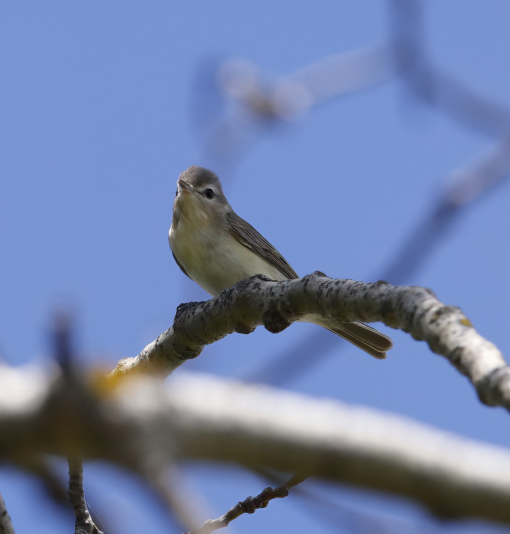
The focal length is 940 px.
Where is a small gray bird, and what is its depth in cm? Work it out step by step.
Pixel: (238, 252)
Edge pixels: (174, 204), (382, 358)
Apparent span = √((382 - 174)² + (358 - 204)²) = 259 px
Real span ≈ 10.3 cm
Depth = focal length · real span / apparent span = 940 · 10.3 / 259 = 37.4 cm
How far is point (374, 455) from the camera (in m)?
0.173
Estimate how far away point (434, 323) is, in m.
0.210
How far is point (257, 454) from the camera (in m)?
0.172
